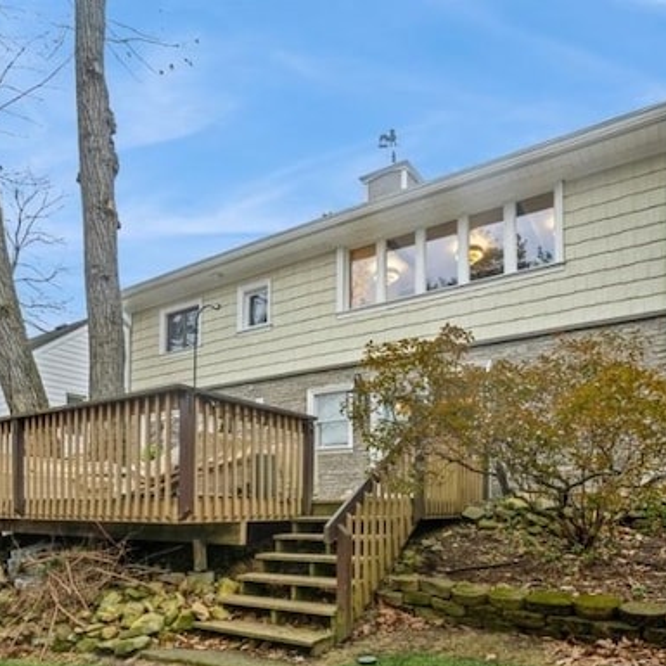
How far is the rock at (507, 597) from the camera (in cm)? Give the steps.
Endpoints: (489, 597), (525, 597)
Physical span ≈ 24.8 cm
Span in pixels = 525 - 489 = 36 px
Focal length ≈ 700 px
Depth = focal length * physical span / span in pixels = 700 * 24.8 / 36 = 482.2 cm
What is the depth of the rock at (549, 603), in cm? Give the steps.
Endpoints: (525, 601), (572, 602)
Physical span ≈ 32.1 cm
Span in pixels = sqrt((572 - 525)^2 + (602 - 601)^2) = 47 px
Depth = focal length * physical span / span in pixels = 700 * 32.1 / 47 = 478.1 cm
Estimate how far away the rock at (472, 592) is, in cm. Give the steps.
Endpoints: (451, 592), (488, 596)
Physical span ≈ 27.6 cm
Span in pixels = sqrt((488 - 451)^2 + (596 - 592)^2) = 37 px
Depth = focal length * physical span / span in pixels = 700 * 27.6 / 37 = 522.2 cm
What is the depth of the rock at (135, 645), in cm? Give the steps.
Endpoints: (112, 649), (151, 642)
Physical span ≈ 29.6 cm
Span in pixels = sqrt((151 - 112)^2 + (649 - 642)^2) = 40 px
Depth = focal length * physical span / span in pixels = 700 * 29.6 / 40 = 518.0 cm
